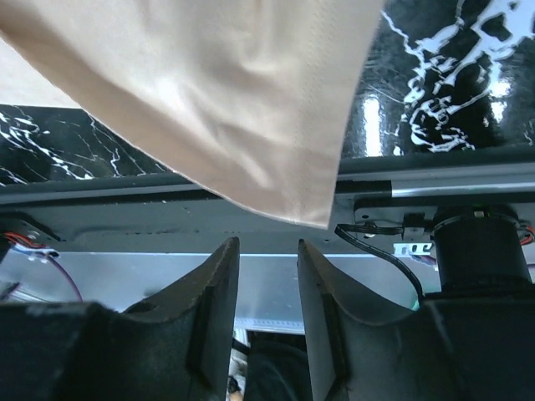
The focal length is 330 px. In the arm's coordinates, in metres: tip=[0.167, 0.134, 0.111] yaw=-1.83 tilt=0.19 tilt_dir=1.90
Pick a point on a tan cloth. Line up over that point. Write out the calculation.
Tan cloth: at (232, 91)
Going straight down, the gripper lands at: (273, 208)
Gap right in the picture: about -0.022 m
Gap up in the picture: about 0.047 m
Picture right, in the arm's axes = (cos(yaw), sin(yaw)) = (cos(-1.83), sin(-1.83)) = (-0.256, -0.967)
Picture up, in the arm's axes = (-sin(yaw), cos(yaw)) = (0.967, -0.256)
Move = gap right * picture right + gap up * picture up = -0.022 * (-0.256, -0.967) + 0.047 * (0.967, -0.256) = (0.051, 0.009) m
Target = tip + move = (0.167, 0.134) + (0.051, 0.009) = (0.218, 0.143) m
Length of the move = sqrt(0.051^2 + 0.009^2) = 0.052 m
Already lined up (within 0.02 m)? 0.052 >= 0.02, so no
